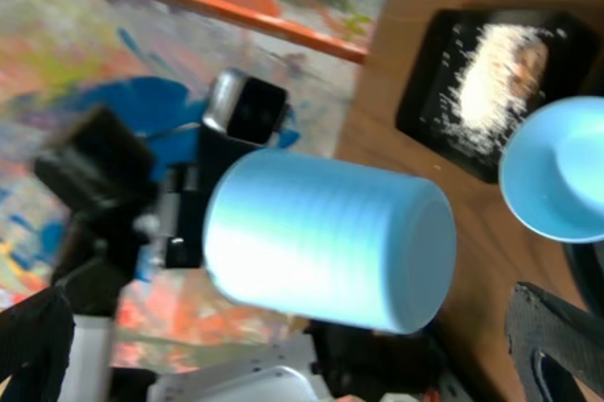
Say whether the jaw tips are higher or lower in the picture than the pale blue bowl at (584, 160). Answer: lower
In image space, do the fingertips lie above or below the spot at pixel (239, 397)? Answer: above
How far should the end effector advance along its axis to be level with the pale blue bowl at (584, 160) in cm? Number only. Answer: 27.4
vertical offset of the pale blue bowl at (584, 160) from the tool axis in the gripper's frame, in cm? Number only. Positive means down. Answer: 8.3
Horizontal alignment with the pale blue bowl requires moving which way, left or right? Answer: right
